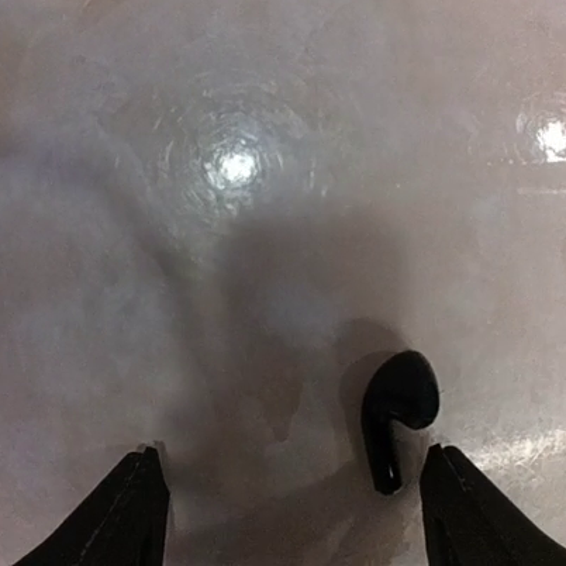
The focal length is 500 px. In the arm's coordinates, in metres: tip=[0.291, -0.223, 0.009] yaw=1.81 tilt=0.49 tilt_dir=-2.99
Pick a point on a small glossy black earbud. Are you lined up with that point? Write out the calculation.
Small glossy black earbud: at (401, 393)
Where the gripper would land: (291, 466)
Error right in the picture ≈ 0.023 m
Error up in the picture ≈ 0.017 m
Picture right, in the arm's axes = (cos(yaw), sin(yaw)) = (cos(1.81), sin(1.81)) = (-0.237, 0.972)
Picture up, in the arm's axes = (-sin(yaw), cos(yaw)) = (-0.972, -0.237)
Move = error right × picture right + error up × picture up = 0.023 × (-0.237, 0.972) + 0.017 × (-0.972, -0.237) = (-0.022, 0.018) m
Target = tip + move = (0.291, -0.223) + (-0.022, 0.018) = (0.269, -0.205) m
Length of the move = √((-0.022)² + 0.018²) = 0.028 m
Lined up (within 0.02 m)? 0.028 ≥ 0.02, so no
